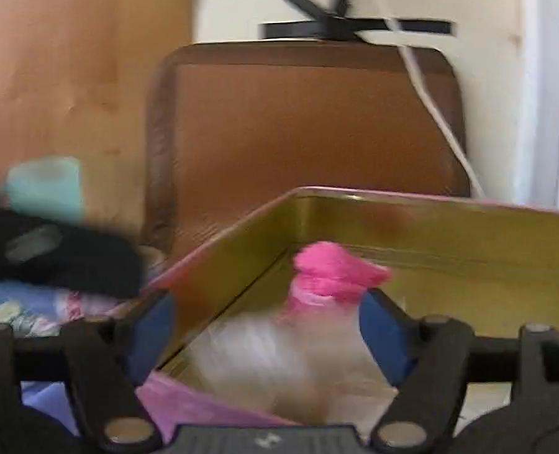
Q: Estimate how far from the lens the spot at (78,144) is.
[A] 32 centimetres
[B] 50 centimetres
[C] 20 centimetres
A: [B] 50 centimetres
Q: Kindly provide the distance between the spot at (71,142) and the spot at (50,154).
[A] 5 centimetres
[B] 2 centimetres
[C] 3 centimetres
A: [C] 3 centimetres
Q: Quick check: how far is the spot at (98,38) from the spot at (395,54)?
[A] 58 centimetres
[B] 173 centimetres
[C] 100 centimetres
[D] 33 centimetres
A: [D] 33 centimetres
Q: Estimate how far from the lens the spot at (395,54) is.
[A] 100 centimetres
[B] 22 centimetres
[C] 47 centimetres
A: [C] 47 centimetres
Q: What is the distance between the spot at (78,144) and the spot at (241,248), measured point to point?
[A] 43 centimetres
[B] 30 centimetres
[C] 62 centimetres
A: [B] 30 centimetres
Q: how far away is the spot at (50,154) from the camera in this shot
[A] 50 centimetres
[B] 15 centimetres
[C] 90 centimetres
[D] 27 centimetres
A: [A] 50 centimetres
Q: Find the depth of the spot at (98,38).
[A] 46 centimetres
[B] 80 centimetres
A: [A] 46 centimetres
